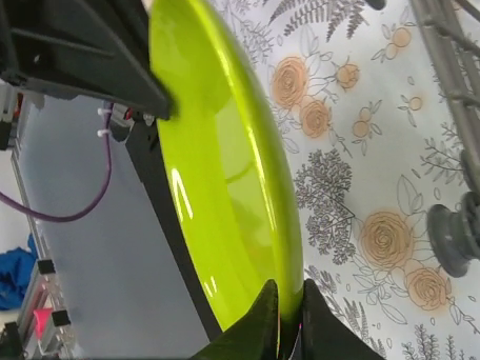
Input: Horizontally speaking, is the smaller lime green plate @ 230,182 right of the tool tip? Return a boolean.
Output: false
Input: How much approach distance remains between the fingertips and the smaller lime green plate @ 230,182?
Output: 6.2cm.
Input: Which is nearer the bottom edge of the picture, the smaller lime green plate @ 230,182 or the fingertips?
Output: The fingertips.
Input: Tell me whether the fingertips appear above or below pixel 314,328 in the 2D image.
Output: Above.
